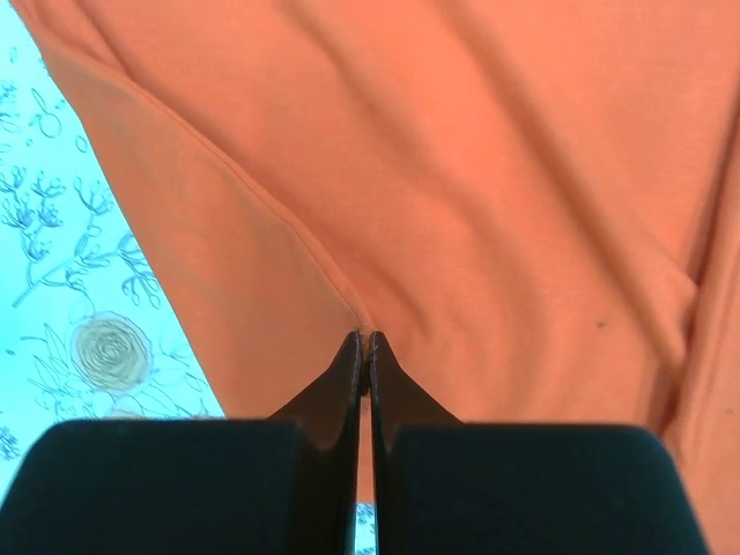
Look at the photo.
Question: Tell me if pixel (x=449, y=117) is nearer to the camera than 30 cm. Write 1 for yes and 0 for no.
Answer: 1

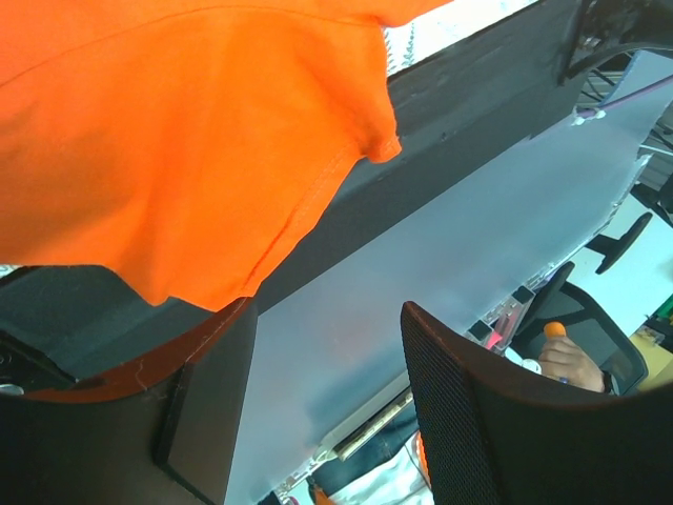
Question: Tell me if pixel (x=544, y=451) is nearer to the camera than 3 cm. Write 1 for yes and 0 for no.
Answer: 0

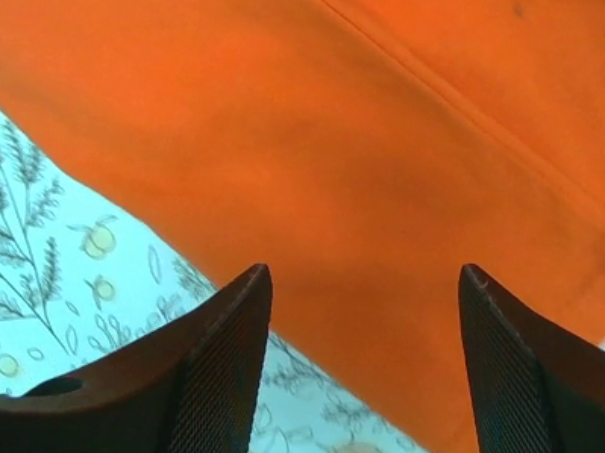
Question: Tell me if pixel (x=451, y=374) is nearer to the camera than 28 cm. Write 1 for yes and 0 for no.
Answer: 1

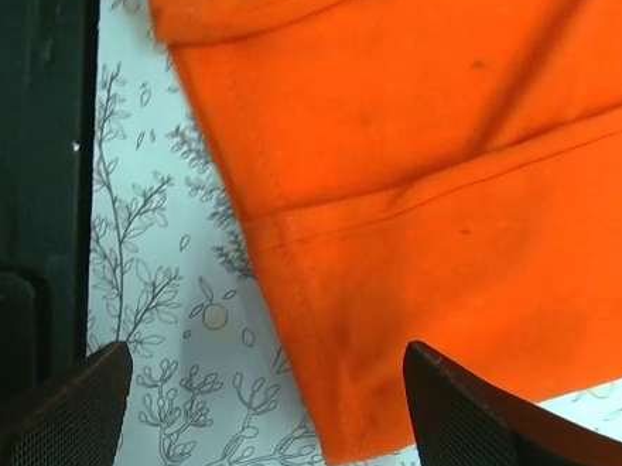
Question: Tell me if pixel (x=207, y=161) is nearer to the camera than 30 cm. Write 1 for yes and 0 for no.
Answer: 1

